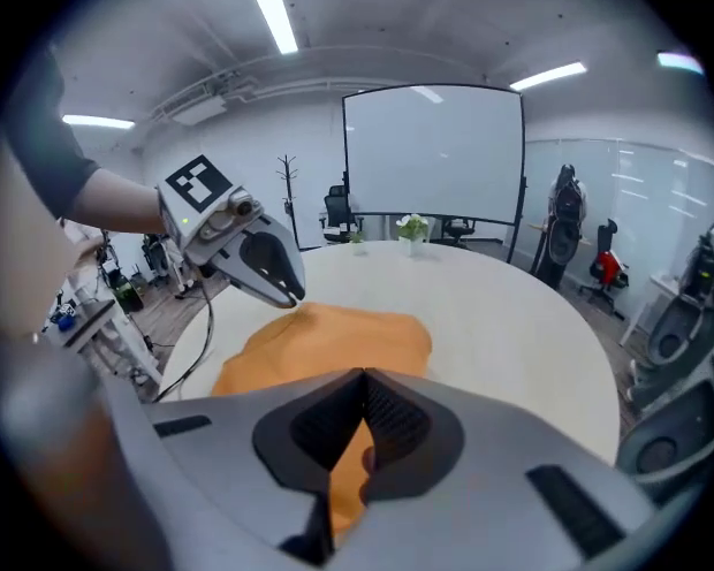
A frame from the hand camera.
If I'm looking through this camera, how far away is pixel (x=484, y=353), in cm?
It's 22 centimetres away.
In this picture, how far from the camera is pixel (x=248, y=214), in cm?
18 centimetres or so.
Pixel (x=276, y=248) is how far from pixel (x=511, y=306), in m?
Best guess: 0.47 metres.
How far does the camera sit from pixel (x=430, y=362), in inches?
Estimated at 9 inches.
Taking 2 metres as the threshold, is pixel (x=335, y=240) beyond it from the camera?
yes
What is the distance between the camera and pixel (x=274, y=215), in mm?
Around 2817 millimetres.
